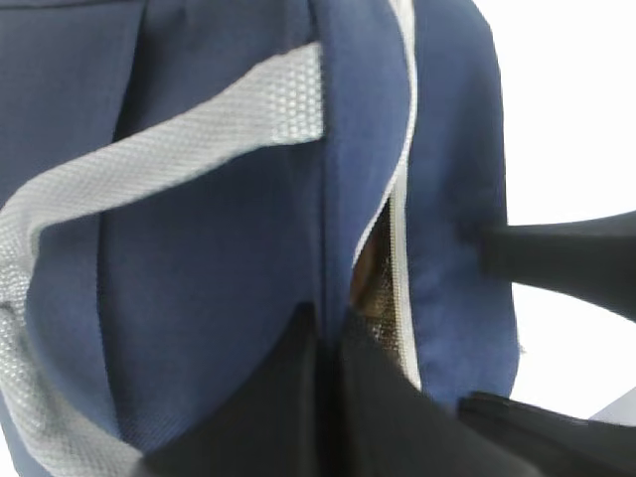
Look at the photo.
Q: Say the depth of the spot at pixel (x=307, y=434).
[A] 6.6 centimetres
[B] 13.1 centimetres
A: [A]
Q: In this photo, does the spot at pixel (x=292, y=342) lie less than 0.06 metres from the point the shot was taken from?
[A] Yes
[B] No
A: [B]
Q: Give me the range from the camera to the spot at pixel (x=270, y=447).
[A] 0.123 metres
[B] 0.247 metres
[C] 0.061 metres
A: [C]
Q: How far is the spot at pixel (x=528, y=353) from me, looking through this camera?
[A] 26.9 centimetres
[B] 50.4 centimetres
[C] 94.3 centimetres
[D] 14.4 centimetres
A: [B]
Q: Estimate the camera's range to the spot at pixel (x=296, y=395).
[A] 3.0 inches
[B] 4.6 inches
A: [A]
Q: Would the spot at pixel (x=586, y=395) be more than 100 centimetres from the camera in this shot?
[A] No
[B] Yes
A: [A]
